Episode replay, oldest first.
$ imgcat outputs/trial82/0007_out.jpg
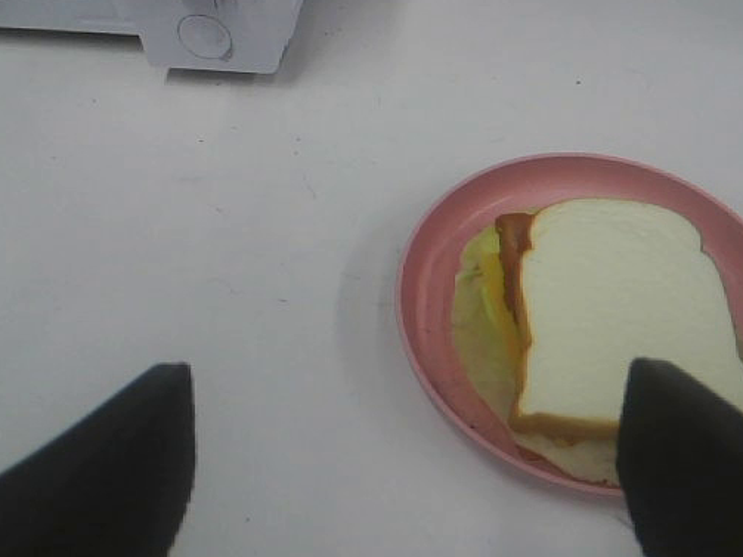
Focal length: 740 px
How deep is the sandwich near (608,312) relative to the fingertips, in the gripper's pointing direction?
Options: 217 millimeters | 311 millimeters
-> 217 millimeters
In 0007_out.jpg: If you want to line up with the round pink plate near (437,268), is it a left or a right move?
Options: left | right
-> right
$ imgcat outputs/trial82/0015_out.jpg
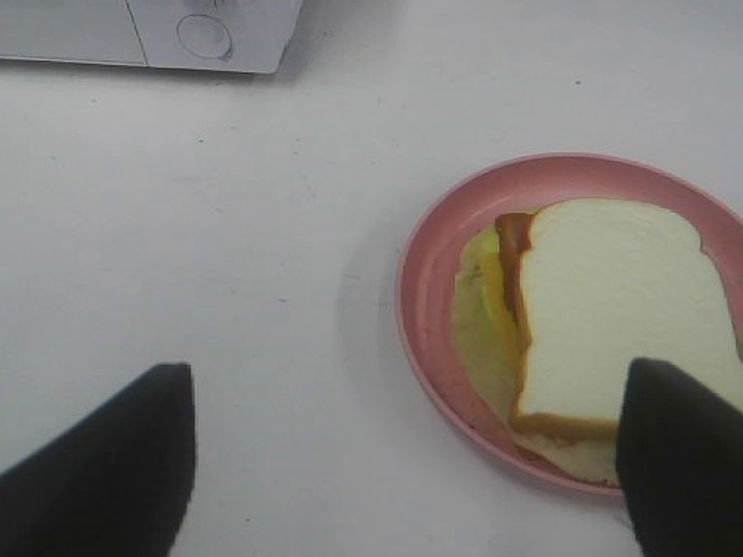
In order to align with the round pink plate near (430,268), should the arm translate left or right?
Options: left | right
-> right
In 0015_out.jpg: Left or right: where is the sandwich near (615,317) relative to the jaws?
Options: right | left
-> right
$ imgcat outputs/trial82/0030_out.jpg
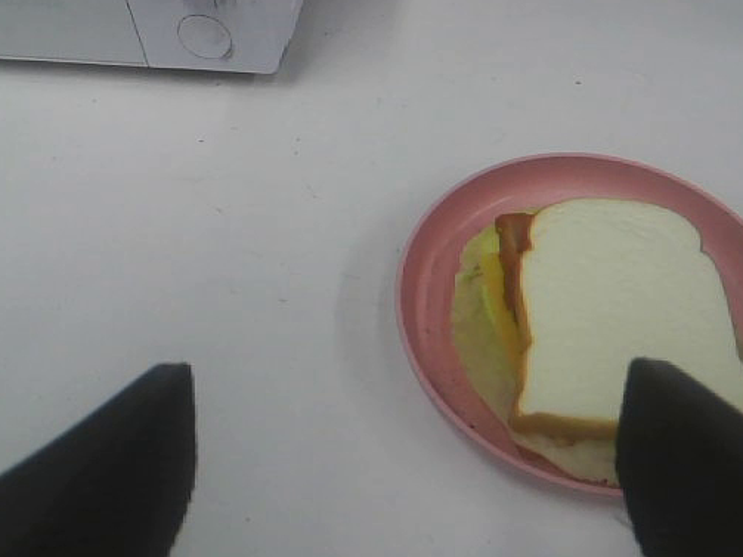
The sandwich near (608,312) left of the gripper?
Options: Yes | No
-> No
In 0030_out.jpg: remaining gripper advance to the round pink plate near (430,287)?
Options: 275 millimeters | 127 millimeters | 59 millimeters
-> 275 millimeters
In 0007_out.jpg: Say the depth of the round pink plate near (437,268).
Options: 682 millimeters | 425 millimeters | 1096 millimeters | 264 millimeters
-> 425 millimeters
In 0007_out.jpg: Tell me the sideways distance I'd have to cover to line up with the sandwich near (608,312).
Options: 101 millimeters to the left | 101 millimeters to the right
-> 101 millimeters to the right
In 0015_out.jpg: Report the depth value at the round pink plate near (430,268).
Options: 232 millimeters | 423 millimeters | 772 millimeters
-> 423 millimeters
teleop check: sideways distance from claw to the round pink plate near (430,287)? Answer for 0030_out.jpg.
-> 19 millimeters to the right
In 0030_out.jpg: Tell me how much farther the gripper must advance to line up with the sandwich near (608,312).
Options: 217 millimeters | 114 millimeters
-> 217 millimeters
